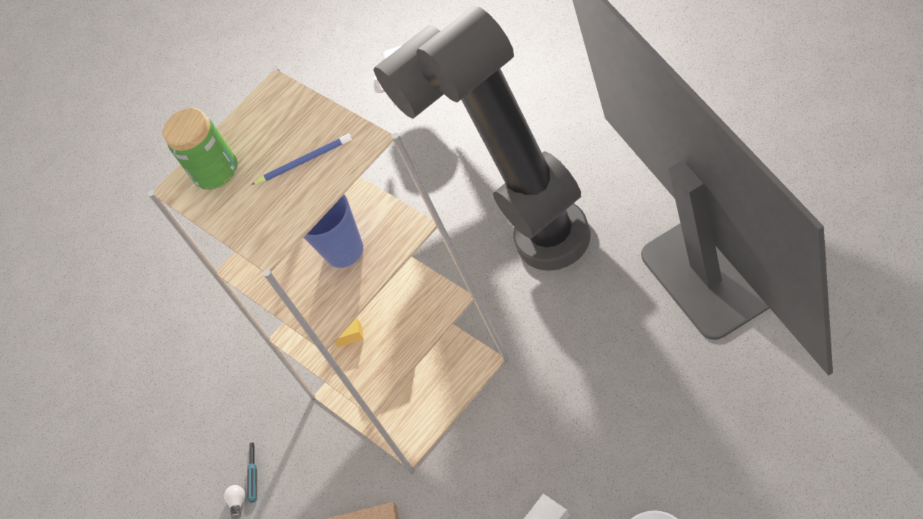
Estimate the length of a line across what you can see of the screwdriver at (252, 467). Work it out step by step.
Actual span ~ 10.3 cm
Edge pixels: (252, 442), (252, 502)
Apparent span = 502 - 442 = 60 px
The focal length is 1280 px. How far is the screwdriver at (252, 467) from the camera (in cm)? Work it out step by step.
Depth = focal length * actual span / apparent span = 1280 * 10.3 / 60 = 219.7 cm
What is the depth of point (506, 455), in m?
2.006
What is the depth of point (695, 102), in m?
1.673
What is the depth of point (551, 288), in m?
2.151
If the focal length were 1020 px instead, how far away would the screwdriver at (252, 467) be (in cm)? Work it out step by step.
Depth = focal length * actual span / apparent span = 1020 * 10.3 / 60 = 175.1 cm
